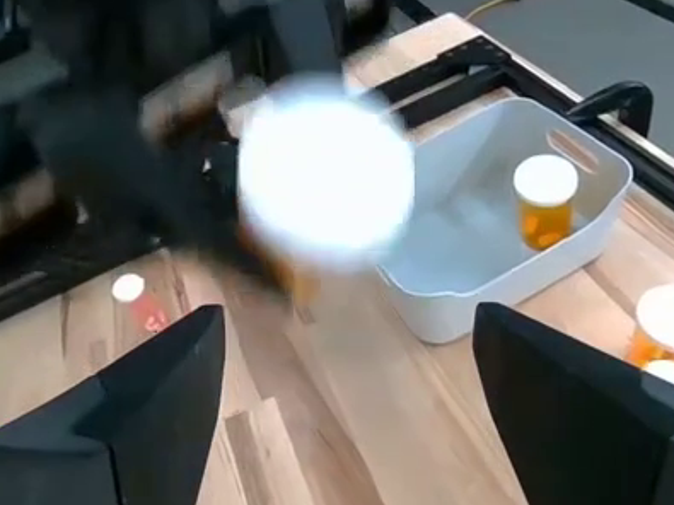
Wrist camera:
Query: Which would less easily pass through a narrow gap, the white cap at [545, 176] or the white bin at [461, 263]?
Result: The white bin
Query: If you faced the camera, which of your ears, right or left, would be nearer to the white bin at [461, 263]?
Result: Left
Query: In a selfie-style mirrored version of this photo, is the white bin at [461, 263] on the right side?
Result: No
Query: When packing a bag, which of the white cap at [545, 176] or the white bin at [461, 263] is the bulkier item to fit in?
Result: The white bin
